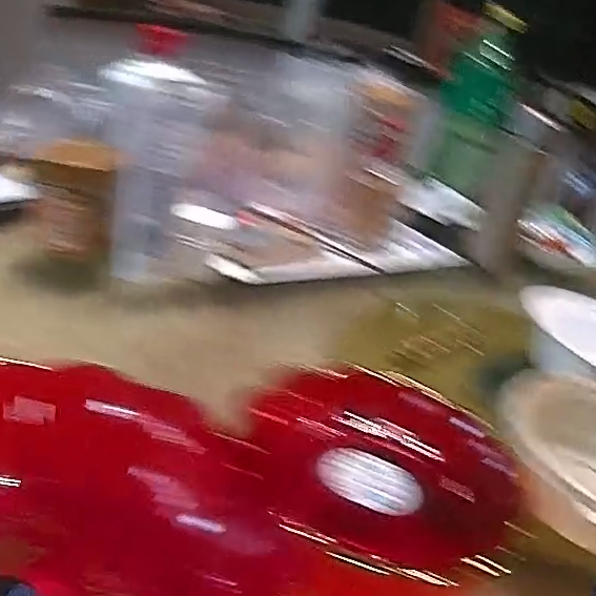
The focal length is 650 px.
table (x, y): (182,326)
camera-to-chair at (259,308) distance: Not visible
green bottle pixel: (475,97)
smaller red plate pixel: (384,478)
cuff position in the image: Not visible
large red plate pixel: (28,521)
